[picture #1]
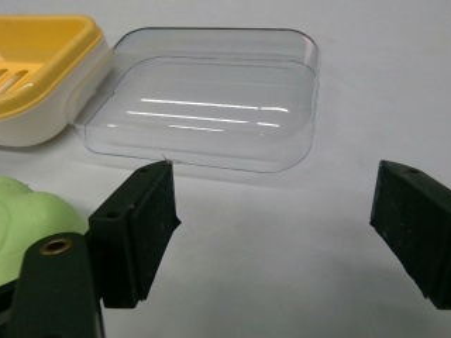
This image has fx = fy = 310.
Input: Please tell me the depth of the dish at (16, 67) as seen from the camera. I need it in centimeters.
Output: Close to 22.7 centimeters.
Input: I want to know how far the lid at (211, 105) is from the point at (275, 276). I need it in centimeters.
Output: Around 10.6 centimeters, point to point.
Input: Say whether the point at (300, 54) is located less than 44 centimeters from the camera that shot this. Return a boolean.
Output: True
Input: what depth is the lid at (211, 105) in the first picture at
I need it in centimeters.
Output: It's roughly 18.2 centimeters from the lens.
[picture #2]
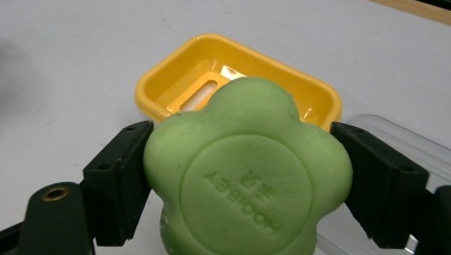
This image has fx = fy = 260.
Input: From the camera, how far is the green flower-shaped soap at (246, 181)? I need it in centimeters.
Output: The green flower-shaped soap at (246, 181) sits about 6.9 centimeters away.
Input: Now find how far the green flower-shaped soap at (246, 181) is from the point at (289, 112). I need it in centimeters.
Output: Looks like 2.3 centimeters.
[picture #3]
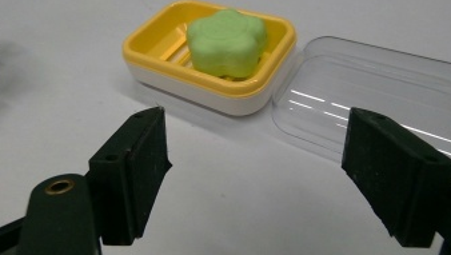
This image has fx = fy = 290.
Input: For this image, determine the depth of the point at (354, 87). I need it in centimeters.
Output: The depth is 22.7 centimeters.
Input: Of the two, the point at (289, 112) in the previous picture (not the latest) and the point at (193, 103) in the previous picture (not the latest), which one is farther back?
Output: My answer is the point at (193, 103) in the previous picture (not the latest).
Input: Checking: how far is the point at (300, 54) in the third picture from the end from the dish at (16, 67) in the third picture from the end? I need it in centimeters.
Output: Approximately 20.0 centimeters.
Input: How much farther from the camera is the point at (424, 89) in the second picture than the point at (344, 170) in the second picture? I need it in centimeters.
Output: The point at (424, 89) in the second picture is farther by 16.1 centimeters.
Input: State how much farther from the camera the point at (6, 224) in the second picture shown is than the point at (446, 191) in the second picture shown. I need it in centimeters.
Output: Depth difference is 9.4 centimeters.
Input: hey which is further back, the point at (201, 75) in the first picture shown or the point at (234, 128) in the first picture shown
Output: That would be the point at (201, 75) in the first picture shown.
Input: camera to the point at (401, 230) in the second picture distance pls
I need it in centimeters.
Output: Around 7.1 centimeters.
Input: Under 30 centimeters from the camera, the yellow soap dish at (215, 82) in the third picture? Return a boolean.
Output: True
